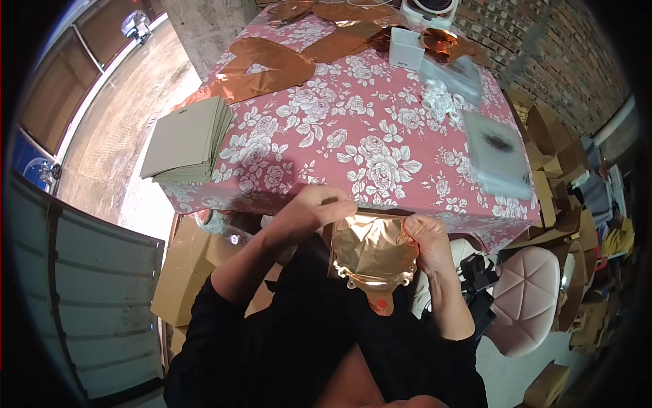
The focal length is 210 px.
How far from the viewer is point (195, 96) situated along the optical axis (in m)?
0.449

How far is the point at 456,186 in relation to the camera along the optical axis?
366mm

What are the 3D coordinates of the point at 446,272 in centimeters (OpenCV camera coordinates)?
(18.6, 11.9, 27.8)

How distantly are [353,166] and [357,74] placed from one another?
268mm

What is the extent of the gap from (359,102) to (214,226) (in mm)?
636

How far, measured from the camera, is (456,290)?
28.1 centimetres

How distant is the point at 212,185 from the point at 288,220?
0.219 meters

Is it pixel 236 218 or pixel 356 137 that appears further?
pixel 236 218

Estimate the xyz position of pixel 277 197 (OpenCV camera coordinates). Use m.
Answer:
(-0.096, 0.002, 0.380)

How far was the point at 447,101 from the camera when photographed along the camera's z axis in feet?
1.358

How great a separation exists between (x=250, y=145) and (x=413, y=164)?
326mm

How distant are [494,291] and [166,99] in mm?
3637

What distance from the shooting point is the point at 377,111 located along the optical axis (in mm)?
422

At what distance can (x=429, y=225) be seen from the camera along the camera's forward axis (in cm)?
29.9

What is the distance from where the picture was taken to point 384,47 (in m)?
0.520

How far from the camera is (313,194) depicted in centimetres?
28.3

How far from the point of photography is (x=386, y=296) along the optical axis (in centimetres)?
27.4

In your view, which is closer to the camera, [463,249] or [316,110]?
[316,110]

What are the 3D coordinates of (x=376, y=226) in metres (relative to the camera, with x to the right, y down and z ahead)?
(0.069, 0.044, 0.303)

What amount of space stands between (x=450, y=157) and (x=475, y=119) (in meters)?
0.183
